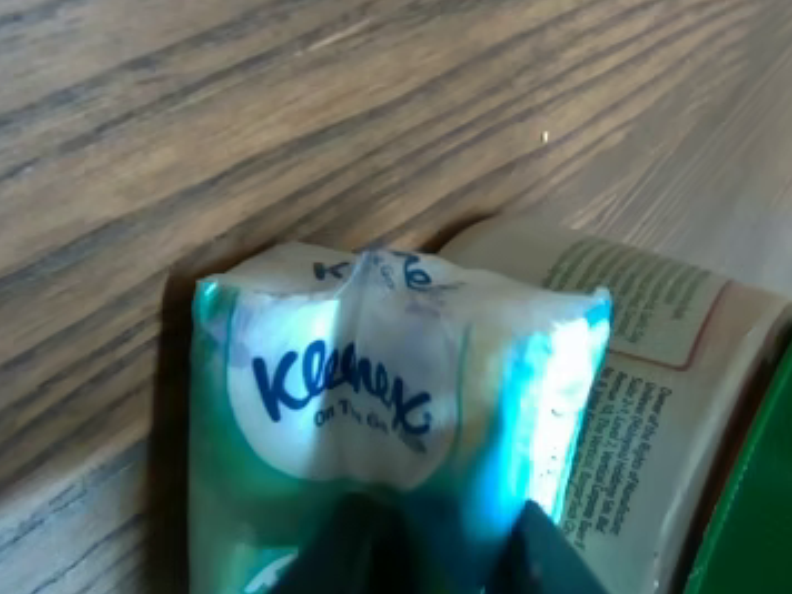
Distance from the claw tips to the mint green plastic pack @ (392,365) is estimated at 0.028 m.
